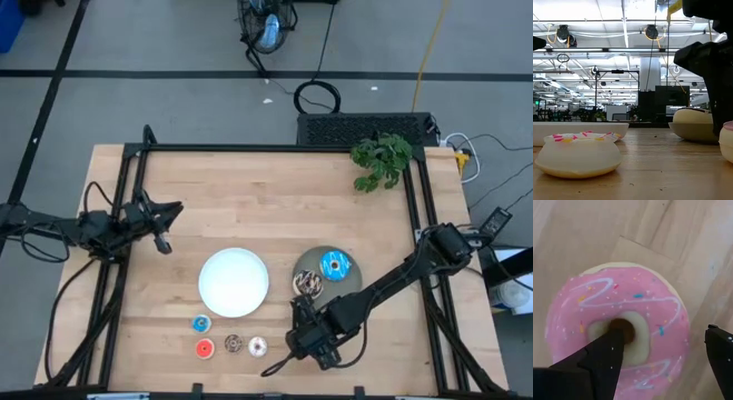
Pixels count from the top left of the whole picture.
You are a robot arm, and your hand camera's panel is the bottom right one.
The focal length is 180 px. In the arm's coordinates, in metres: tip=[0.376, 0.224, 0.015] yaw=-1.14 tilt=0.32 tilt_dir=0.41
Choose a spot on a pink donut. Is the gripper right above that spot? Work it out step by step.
Pink donut: pixel (635, 300)
Where the gripper would land: (664, 331)
Offset right in the picture ≈ -0.016 m
Offset up in the picture ≈ 0.020 m
Picture right, in the arm's axes = (cos(yaw), sin(yaw)) = (cos(-1.14), sin(-1.14)) = (0.418, -0.909)
Picture up, in the arm's axes = (-sin(yaw), cos(yaw)) = (0.909, 0.418)
Move = offset right × picture right + offset up × picture up = -0.016 × (0.418, -0.909) + 0.020 × (0.909, 0.418) = (0.011, 0.023) m
Target = tip + move = (0.376, 0.224) + (0.011, 0.023) = (0.387, 0.247) m
Length of the move = √(0.011² + 0.023²) = 0.025 m
Lined up (within 0.02 m)? 0.025 ≥ 0.02, so no
